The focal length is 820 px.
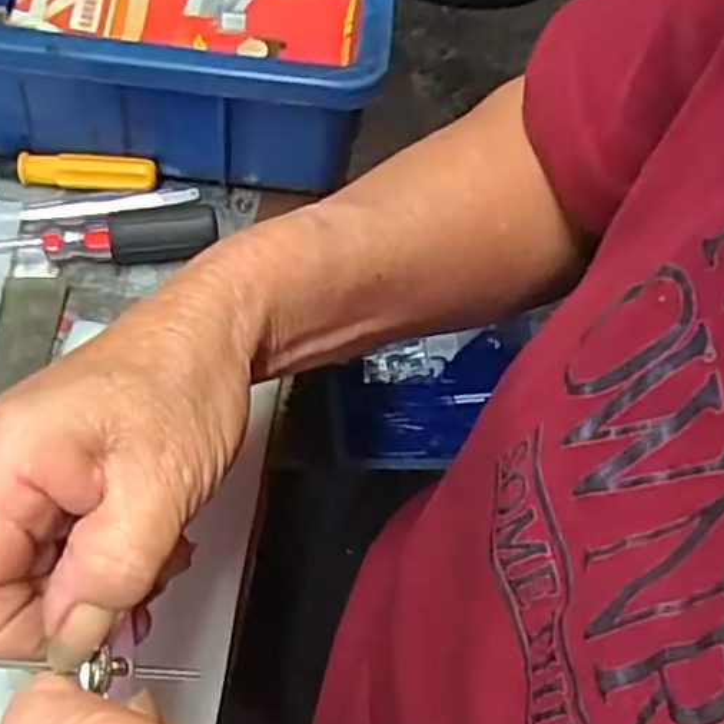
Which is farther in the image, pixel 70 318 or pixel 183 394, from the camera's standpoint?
pixel 70 318

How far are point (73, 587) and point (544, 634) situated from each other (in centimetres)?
11.2

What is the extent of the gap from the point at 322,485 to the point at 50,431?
297 millimetres

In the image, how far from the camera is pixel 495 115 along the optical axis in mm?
309

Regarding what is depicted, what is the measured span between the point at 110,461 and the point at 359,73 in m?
0.236

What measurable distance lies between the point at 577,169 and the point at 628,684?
0.168m

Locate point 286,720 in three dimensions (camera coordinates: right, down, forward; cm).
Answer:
(-4.0, 19.1, 41.9)

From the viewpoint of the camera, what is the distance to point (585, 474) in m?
0.198

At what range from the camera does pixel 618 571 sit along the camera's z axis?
0.597ft

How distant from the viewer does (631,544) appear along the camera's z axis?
7.17 inches

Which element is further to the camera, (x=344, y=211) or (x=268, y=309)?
(x=344, y=211)

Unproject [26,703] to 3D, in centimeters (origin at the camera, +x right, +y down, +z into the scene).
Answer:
(-7.4, 7.5, 16.7)

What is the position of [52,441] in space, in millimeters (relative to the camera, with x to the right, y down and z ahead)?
(-70, 18, 177)

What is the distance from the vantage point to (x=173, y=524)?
187 mm

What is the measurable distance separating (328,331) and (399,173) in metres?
0.062

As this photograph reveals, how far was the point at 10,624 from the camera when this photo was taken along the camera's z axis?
181 millimetres

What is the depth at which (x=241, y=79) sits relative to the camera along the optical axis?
356mm

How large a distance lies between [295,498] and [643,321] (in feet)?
0.983

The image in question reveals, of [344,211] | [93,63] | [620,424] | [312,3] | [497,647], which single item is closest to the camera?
[620,424]

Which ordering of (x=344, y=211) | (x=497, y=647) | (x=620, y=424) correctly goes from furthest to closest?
(x=344, y=211) → (x=497, y=647) → (x=620, y=424)

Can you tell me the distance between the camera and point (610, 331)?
0.204 m

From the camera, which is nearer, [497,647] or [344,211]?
[497,647]

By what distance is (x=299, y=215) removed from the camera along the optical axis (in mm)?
256
